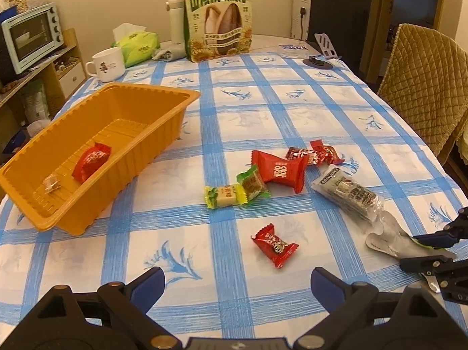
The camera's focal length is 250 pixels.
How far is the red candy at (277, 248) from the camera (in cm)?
23.2
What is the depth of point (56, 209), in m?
0.274
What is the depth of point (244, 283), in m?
0.221
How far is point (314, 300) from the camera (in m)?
0.209
